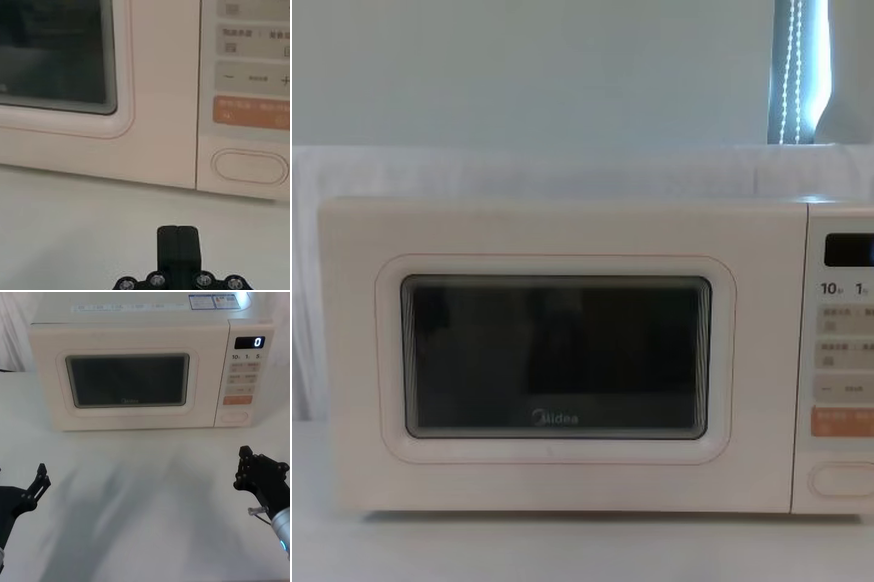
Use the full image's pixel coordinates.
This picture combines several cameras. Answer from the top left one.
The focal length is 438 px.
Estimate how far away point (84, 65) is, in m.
0.333
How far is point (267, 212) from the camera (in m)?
0.344
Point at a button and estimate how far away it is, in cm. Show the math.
Location: (251, 166)
Endpoints: (211, 163), (288, 170)
Span in the image = √((288 − 211)² + (170 − 163)²) = 77 px
True span ≈ 5.7 cm
Depth = focal length × true span ÷ span in the image = 438 × 5.7 ÷ 77 = 32.4 cm
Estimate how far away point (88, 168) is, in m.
0.366
